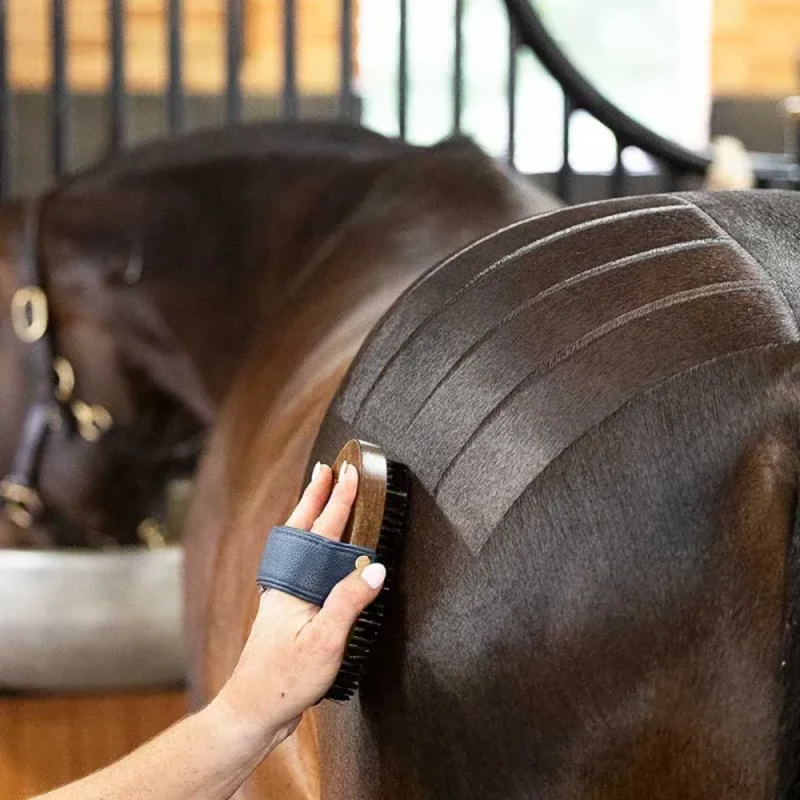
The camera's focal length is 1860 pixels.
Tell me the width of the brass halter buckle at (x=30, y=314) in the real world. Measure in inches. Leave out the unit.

1.7

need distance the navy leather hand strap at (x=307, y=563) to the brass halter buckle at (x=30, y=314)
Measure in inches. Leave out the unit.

45.3

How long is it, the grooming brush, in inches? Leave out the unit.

5.8

